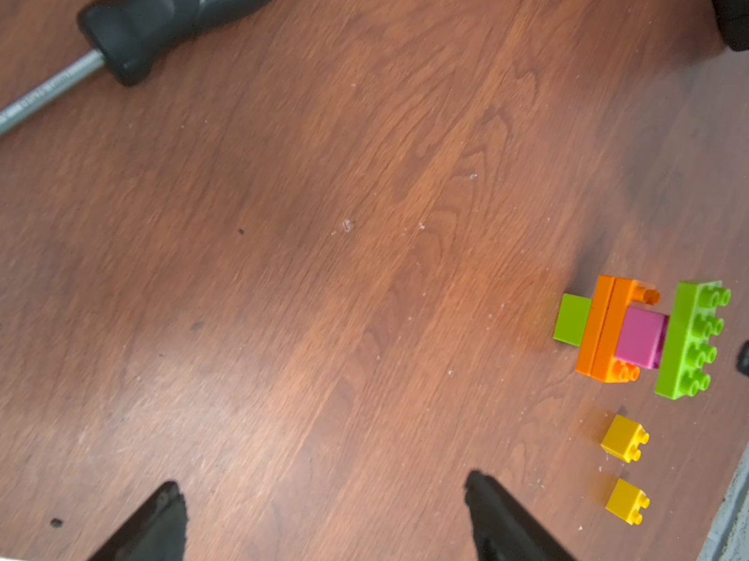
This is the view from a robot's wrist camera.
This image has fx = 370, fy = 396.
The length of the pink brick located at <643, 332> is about 0.033 m.
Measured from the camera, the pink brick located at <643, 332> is 0.234 m away.
